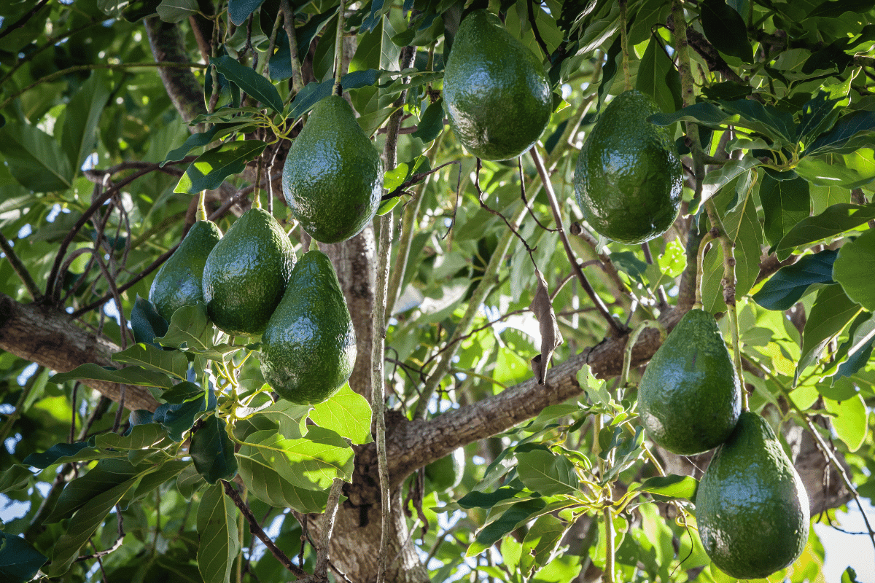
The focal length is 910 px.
Relative to the camera, the spot at pixel 327,147 sits at a depth of 30 inches.
In the real scene, the dark green leaf @ 114,376 and the pear-shaped avocado @ 628,173 are separated by 19 inches, point to point.
The avocado cluster @ 266,301 has a depth from the camera of 32 inches.
The distance between the camera and the pear-shaped avocado @ 628,173 comes out to 29 inches.
The camera sees the dark green leaf @ 114,376 at a depth of 33 inches.
By my estimate, the spot at pixel 175,371 is 33 inches from the camera.
